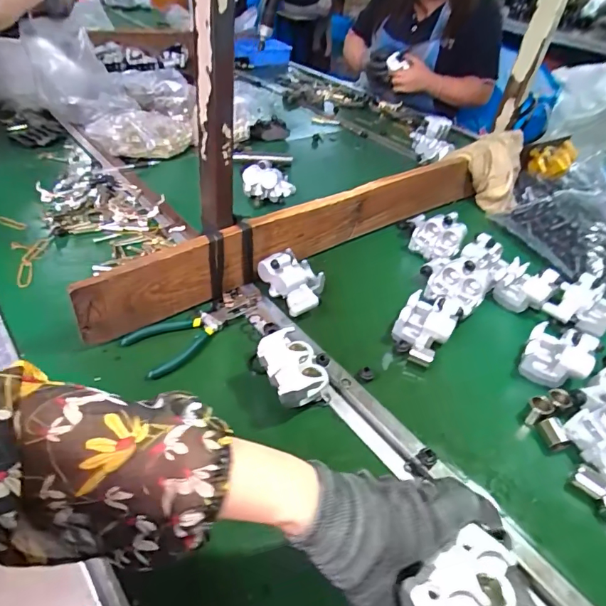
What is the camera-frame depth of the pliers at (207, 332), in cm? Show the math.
Edge pixels: (120, 343), (246, 304)
Actual span across the line of sight ~ 16.2 cm
Apparent span = sqrt((246 - 120)**2 + (343 - 304)**2) = 132 px
Focal length ~ 440 px
Distance = focal length * actual span / apparent span = 440 * 16.2 / 132 = 54.0 cm
